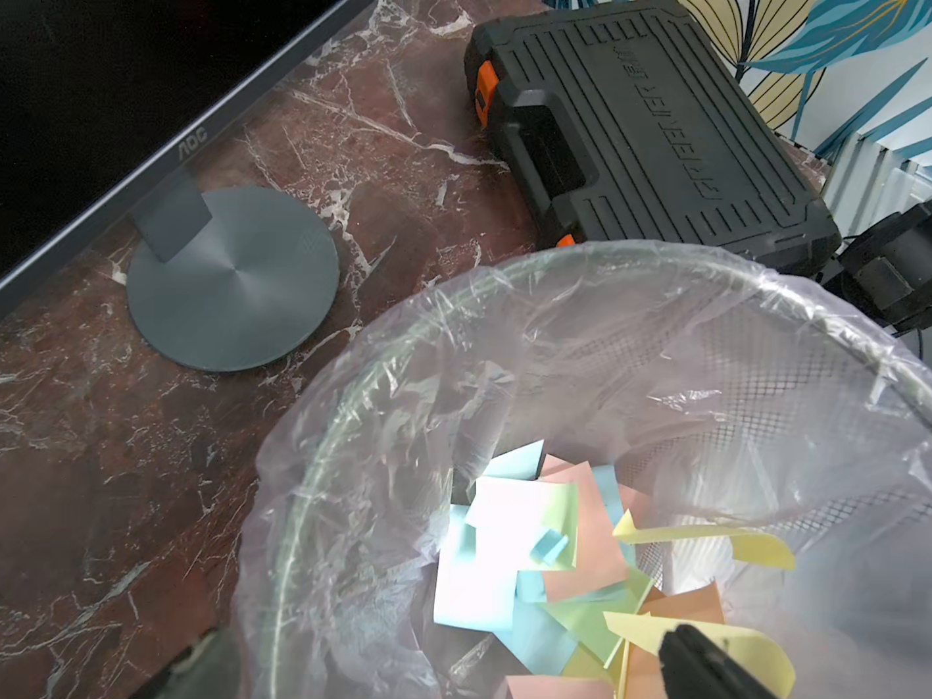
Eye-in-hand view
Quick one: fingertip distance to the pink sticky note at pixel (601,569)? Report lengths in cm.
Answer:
approx. 19.7 cm
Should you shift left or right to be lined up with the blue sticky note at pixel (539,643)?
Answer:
right
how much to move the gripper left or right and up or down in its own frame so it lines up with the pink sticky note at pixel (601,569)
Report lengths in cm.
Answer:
right: 9.1 cm, then down: 11.9 cm
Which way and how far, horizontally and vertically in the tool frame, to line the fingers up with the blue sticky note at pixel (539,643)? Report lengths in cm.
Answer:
right: 5.7 cm, then down: 16.7 cm
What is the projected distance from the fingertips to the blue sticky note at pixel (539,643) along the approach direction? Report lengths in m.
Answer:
approx. 0.118 m
